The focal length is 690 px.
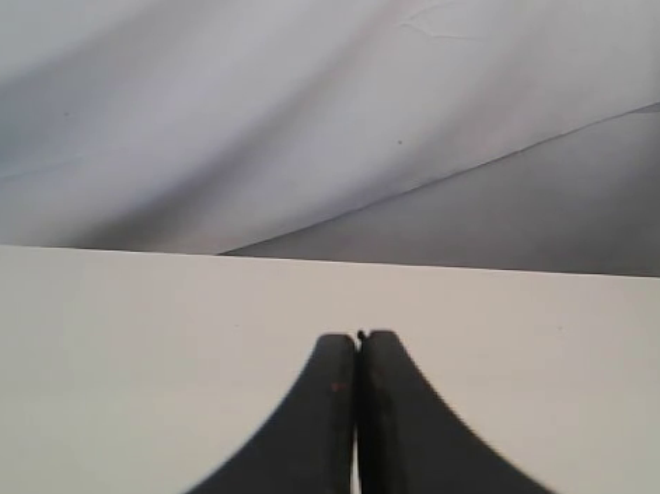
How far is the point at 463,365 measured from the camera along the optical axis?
55.3 cm

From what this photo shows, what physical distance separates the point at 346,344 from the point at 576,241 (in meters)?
0.992

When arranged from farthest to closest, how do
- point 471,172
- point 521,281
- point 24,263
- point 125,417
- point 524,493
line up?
point 471,172 → point 521,281 → point 24,263 → point 125,417 → point 524,493

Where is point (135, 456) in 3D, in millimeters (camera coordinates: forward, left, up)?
(434, 119, -129)

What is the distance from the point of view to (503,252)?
1035 mm

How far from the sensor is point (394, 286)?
0.676 meters

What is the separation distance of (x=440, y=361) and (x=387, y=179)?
45.2cm

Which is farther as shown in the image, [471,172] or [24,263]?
[471,172]

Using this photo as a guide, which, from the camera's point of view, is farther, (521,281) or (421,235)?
(421,235)

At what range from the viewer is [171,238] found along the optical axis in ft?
3.194

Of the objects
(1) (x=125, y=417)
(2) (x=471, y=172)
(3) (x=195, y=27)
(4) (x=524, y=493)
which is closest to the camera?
(4) (x=524, y=493)

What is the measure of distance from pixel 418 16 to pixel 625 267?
0.507 metres

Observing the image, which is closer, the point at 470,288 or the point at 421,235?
the point at 470,288

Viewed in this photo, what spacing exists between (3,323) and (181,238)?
422 millimetres

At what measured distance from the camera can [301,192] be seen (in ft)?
3.156

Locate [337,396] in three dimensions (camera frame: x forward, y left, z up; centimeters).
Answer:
(9.2, -0.1, -2.0)

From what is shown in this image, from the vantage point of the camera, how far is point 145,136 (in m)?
0.910

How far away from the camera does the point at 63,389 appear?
491 millimetres

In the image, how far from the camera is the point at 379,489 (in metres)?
0.087

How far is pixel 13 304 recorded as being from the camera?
1.940 ft

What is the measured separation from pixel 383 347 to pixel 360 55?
0.825 m

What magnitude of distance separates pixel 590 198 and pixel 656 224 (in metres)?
0.114

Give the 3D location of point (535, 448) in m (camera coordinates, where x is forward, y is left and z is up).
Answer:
(0.466, -0.139, -0.135)
